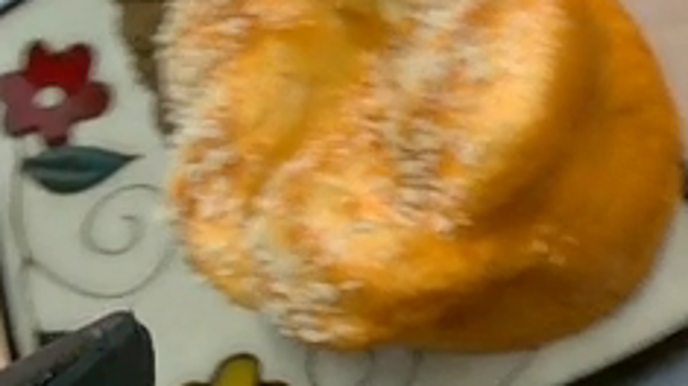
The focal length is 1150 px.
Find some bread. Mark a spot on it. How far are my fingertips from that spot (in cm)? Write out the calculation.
Where the fingertips would meet: at (461, 344), depth ≈ 14.9 cm
Bread: at (428, 141), depth ≈ 23.7 cm
Ahead = object depth - fingertip depth = 23.7 - 14.9 = 8.8 cm
Right of the fingertips ≈ -1.0 cm
Down from the fingertips ≈ -3.2 cm
Straight-line distance = √(ahead² + right² + down²) = √(8.8² + (-1.0)² + (-3.2)²) = 9.4 cm
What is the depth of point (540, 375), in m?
0.30
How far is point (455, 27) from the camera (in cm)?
23.9
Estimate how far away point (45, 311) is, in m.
0.36
